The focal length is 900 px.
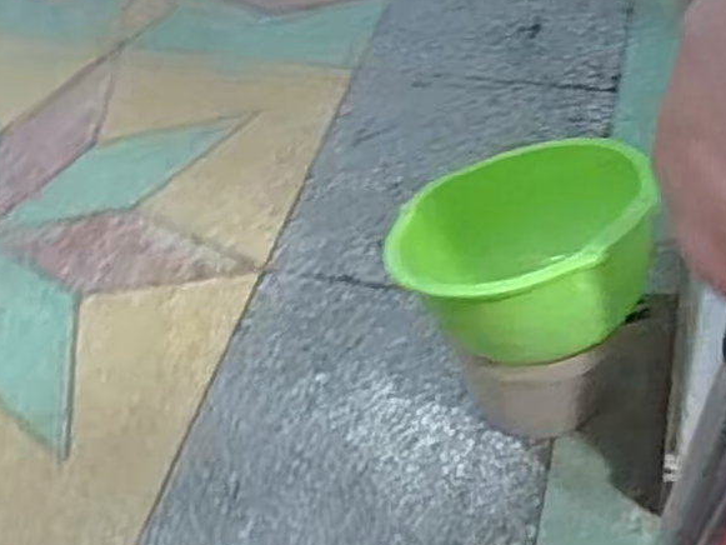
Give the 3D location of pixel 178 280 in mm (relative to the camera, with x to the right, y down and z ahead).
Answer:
(-348, 14, 1849)

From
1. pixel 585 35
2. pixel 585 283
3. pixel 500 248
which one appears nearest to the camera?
pixel 585 283

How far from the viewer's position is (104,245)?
6.475 ft

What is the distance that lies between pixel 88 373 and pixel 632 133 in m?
1.21

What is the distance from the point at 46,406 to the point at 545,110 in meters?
1.21

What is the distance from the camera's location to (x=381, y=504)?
4.800ft

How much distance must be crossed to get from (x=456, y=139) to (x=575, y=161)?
0.77m

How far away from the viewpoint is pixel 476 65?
7.310 feet

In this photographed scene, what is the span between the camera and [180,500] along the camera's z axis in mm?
1517

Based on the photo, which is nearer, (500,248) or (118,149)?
(500,248)

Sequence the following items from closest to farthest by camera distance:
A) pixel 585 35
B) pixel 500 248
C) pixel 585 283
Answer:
pixel 585 283
pixel 500 248
pixel 585 35

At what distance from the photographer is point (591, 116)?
2.04m

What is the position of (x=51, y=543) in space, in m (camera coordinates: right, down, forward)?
(-0.461, 0.411, 1.495)

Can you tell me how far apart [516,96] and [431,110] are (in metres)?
0.21

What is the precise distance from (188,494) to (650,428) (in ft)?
2.49

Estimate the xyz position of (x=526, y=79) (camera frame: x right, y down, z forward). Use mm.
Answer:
(403, -476, 2171)

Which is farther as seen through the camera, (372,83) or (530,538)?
(372,83)

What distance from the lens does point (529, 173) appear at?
1.31m

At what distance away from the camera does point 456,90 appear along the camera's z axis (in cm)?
216.9

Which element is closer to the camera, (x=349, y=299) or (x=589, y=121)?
(x=349, y=299)

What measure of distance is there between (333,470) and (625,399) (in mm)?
501

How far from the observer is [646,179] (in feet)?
4.02

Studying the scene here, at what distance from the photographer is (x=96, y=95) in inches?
87.08
